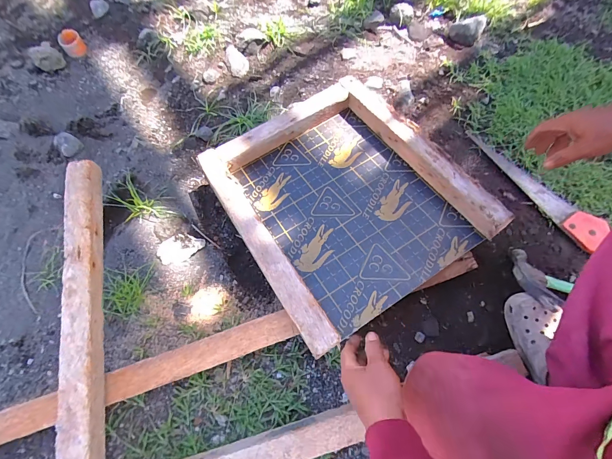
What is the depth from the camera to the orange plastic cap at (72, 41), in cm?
93.0
